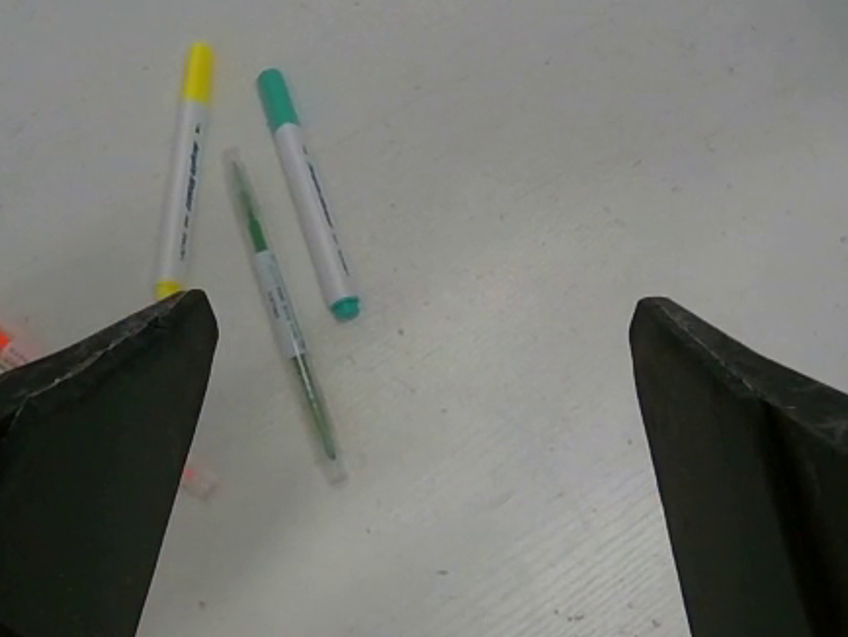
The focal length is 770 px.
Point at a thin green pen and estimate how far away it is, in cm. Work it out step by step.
Position in the image: (290, 337)
Edge pixels: (228, 153), (329, 457)
Apparent size = √((329 - 228)² + (457 - 153)²) = 320 px
True size ≈ 14.4 cm
Depth = focal length × true size / apparent size = 770 × 14.4 / 320 = 34.6 cm
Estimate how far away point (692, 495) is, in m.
0.11
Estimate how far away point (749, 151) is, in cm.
38.4
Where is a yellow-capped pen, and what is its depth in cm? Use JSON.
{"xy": [198, 77], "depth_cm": 35.9}
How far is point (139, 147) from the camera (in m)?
0.35
